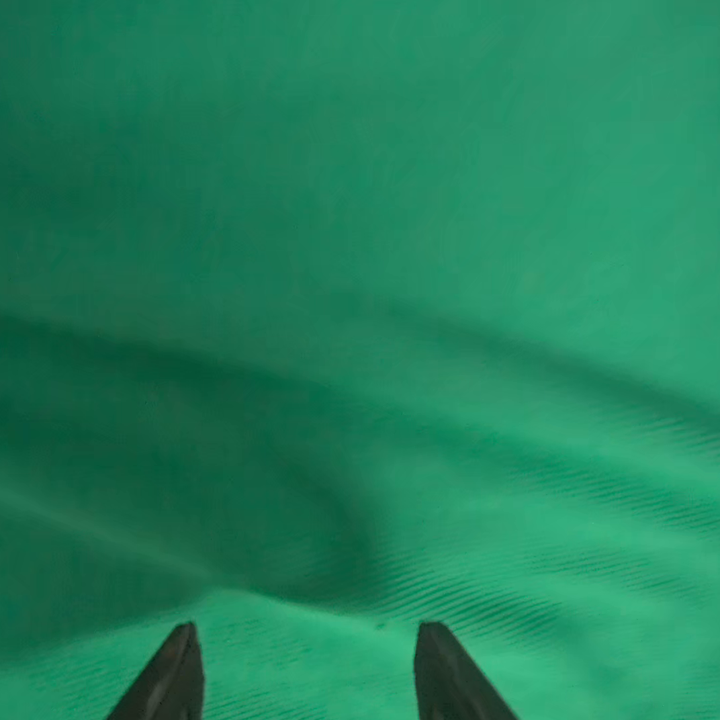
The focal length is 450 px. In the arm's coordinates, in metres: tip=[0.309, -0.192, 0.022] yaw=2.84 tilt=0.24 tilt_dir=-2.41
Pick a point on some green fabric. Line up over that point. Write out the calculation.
Green fabric: at (313, 322)
Going straight down, the gripper lands at: (302, 599)
Offset right in the picture ≈ 0.001 m
Offset up in the picture ≈ 0.063 m
Picture right, in the arm's axes = (cos(yaw), sin(yaw)) = (cos(2.84), sin(2.84)) = (-0.955, 0.297)
Picture up, in the arm's axes = (-sin(yaw), cos(yaw)) = (-0.297, -0.955)
Move = offset right × picture right + offset up × picture up = 0.001 × (-0.955, 0.297) + 0.063 × (-0.297, -0.955) = (-0.020, -0.060) m
Target = tip + move = (0.309, -0.192) + (-0.020, -0.060) = (0.289, -0.252) m
Distance to move = √((-0.020)² + (-0.060)²) = 0.063 m
Already lined up (within 0.02 m)? 0.063 ≥ 0.02, so no
